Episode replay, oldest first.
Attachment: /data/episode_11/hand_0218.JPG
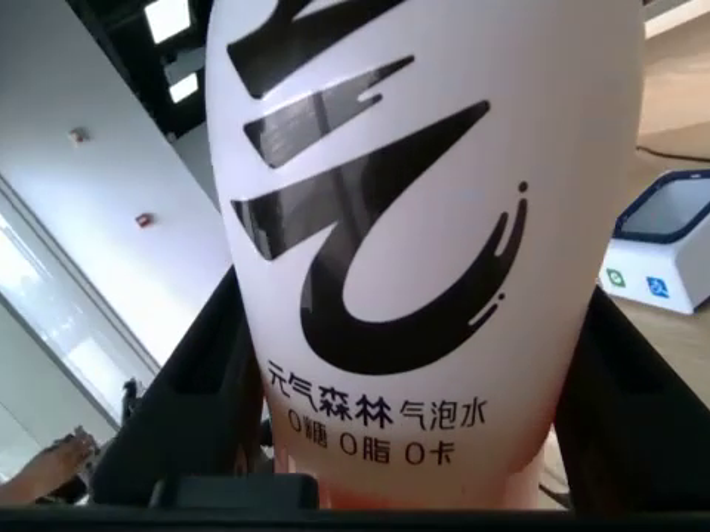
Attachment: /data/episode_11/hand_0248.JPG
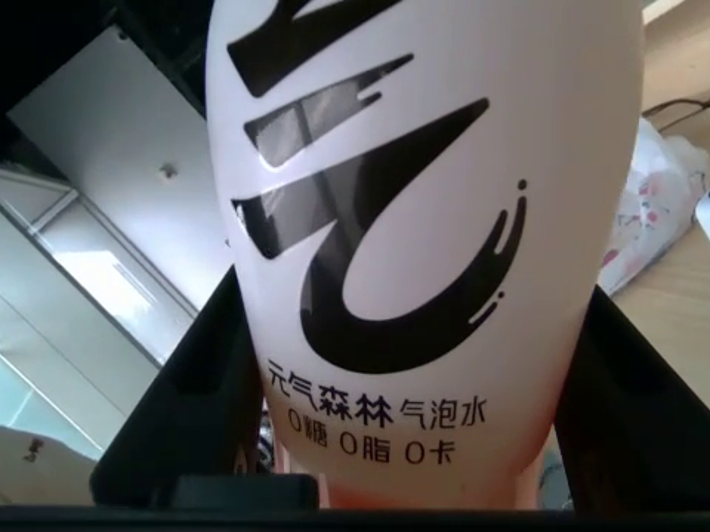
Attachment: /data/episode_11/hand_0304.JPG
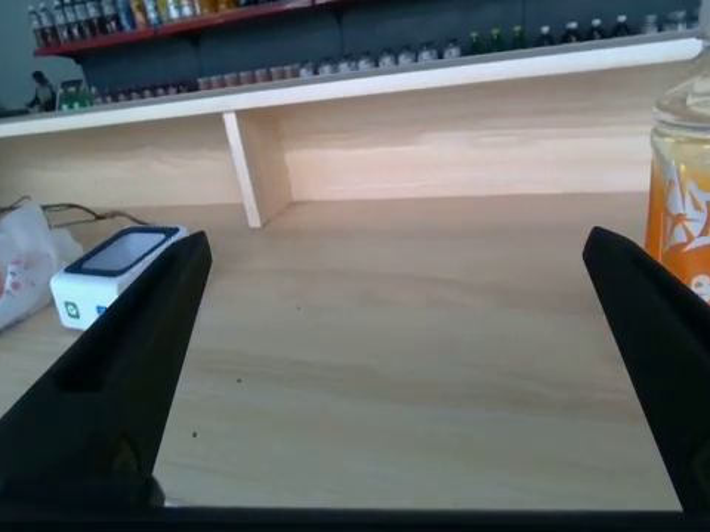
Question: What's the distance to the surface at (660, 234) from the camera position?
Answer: Close to 27 centimetres.

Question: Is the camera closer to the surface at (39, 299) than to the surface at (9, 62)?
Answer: yes

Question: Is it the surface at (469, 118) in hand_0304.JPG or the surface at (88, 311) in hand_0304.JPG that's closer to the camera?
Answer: The surface at (88, 311) in hand_0304.JPG is closest.

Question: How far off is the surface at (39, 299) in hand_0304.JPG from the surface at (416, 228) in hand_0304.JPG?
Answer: Best guess: 43 centimetres.

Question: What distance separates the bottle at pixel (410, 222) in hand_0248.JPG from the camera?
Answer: Estimated at 6 centimetres.

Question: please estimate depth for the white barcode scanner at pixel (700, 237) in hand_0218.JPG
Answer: Approximately 35 centimetres.

